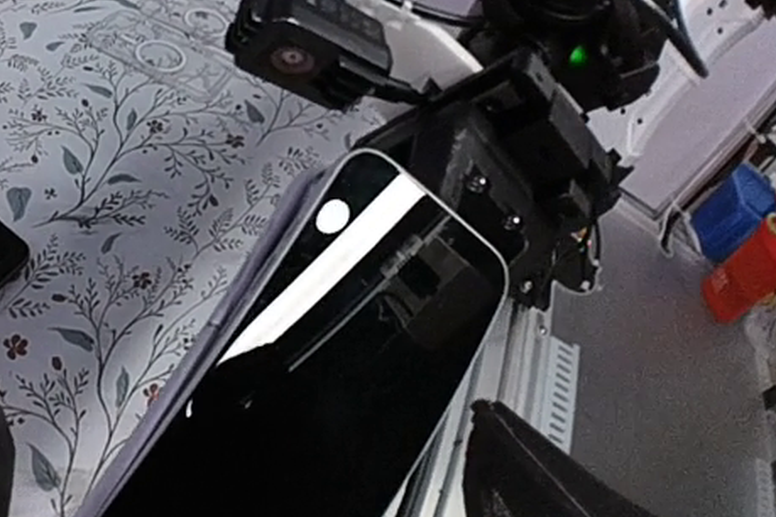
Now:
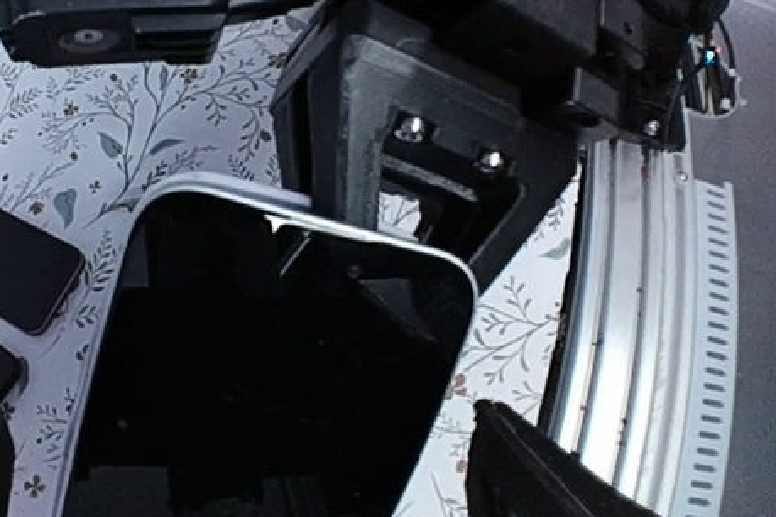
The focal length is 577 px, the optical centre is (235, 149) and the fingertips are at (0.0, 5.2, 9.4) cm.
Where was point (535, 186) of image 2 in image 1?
[533, 244]
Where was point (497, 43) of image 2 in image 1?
[533, 150]
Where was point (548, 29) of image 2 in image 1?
[568, 146]
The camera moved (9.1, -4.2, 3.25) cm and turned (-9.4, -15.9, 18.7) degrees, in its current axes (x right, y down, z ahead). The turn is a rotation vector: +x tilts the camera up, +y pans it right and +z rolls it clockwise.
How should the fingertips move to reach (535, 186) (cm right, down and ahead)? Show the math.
Match in image 1: (533, 244)
Lens distortion: too large to triangulate
Estimated depth ~ 11.9 cm
Right of the camera ~ 6.8 cm
Down from the camera ~ 0.8 cm
From the fingertips = (right, down, depth) - fingertips = (6.8, 0.8, 11.9) - (0.0, 5.2, 9.4) = (6.8, -4.4, 2.5) cm
Is that point where the fingertips would close? no
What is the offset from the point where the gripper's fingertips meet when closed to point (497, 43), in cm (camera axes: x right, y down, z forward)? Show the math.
Match in image 1: (533, 150)
Lens distortion: too large to triangulate
Estimated depth ~ 10.9 cm
Right of the camera ~ 5.4 cm
Down from the camera ~ -2.2 cm
From the fingertips = (right, down, depth) - fingertips = (5.4, -2.2, 10.9) - (0.0, 5.2, 9.4) = (5.4, -7.4, 1.5) cm
Is that point where the fingertips would close? no
